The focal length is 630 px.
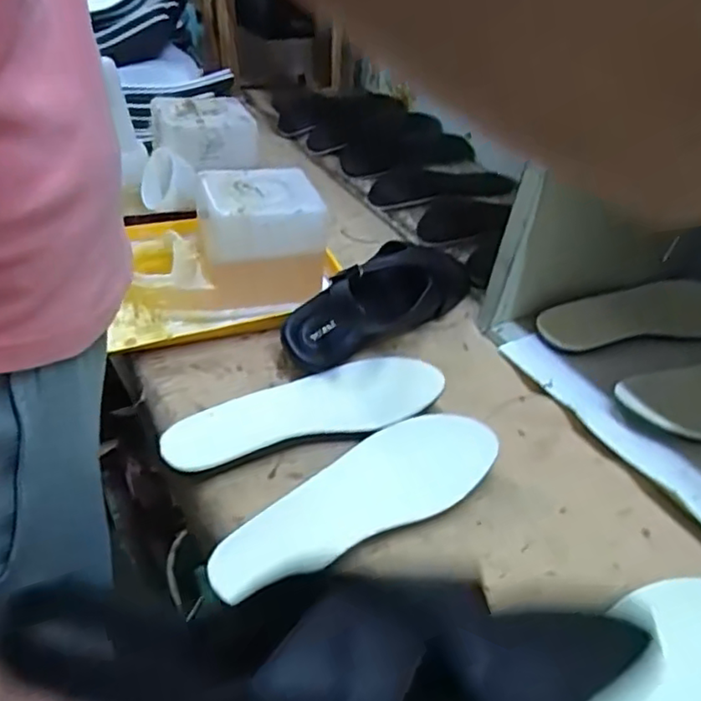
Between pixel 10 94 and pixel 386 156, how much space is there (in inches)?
32.37

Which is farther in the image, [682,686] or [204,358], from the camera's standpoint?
[204,358]

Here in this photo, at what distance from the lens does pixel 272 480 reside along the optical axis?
1.637 ft

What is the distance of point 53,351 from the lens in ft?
1.110

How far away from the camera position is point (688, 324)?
2.237ft

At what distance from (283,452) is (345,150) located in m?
0.622

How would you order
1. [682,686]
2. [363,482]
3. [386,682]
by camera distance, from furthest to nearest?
[363,482], [682,686], [386,682]

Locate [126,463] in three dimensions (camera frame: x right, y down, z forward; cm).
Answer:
(-38.4, 19.3, 107.3)

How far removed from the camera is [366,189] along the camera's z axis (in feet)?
2.961

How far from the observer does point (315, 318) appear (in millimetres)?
586

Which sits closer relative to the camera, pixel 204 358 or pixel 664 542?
pixel 664 542

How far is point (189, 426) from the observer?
509 mm

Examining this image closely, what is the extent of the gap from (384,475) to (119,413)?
31.44 inches

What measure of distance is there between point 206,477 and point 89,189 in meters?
0.245

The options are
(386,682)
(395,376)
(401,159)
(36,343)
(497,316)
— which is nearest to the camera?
(386,682)

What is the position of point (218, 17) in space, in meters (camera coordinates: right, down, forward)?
(-0.224, -0.565, 1.064)

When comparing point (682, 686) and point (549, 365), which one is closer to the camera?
point (682, 686)

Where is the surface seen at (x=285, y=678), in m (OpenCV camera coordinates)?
(-0.022, 0.111, 0.213)

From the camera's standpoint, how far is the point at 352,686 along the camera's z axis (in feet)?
0.716

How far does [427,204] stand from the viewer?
86.6 cm

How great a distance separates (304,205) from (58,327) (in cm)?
33.1

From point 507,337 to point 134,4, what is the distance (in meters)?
0.858

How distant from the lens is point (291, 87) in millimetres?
1198
